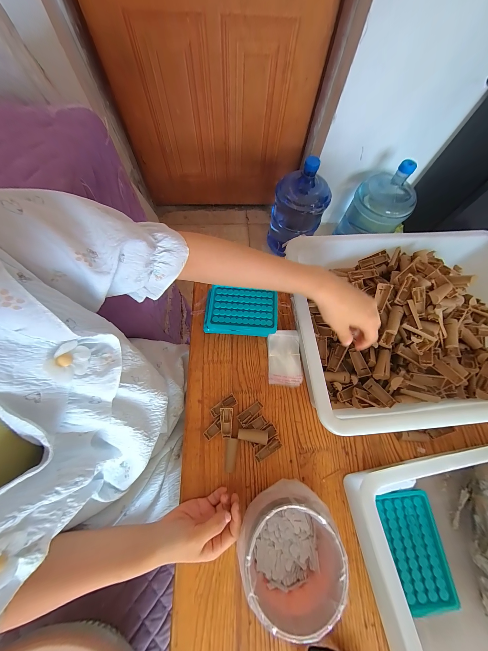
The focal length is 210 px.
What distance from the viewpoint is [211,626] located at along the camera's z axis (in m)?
0.278

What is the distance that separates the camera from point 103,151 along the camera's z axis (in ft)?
1.005

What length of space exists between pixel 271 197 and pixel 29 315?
1.303 meters

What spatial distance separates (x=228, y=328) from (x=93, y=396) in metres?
0.232

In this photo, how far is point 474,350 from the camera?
0.375 m

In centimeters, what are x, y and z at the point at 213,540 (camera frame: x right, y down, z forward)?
(-4.0, 28.3, 27.7)

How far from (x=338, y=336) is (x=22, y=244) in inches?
14.34

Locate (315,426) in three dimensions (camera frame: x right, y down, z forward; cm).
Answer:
(12.8, 18.1, 37.7)

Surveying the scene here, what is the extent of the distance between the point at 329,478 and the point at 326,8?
1136mm

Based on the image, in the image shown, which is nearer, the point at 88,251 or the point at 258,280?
the point at 88,251

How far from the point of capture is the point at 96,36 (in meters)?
0.699

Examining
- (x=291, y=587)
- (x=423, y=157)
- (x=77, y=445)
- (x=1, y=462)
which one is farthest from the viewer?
(x=423, y=157)

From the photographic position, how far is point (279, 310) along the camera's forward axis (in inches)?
18.26

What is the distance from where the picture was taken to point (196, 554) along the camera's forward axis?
26.4cm

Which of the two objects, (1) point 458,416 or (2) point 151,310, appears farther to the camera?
(2) point 151,310

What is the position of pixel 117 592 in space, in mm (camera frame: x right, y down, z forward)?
(-217, 457, 361)

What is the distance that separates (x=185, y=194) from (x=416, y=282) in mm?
1185

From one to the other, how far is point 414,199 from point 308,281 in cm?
96.5

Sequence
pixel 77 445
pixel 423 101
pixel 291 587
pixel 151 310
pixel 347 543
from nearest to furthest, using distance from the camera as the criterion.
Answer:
pixel 77 445, pixel 291 587, pixel 347 543, pixel 151 310, pixel 423 101

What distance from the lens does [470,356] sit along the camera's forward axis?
376mm

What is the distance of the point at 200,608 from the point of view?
28.5 cm

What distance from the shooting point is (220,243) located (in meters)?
0.287

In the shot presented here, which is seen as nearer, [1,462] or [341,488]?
[1,462]
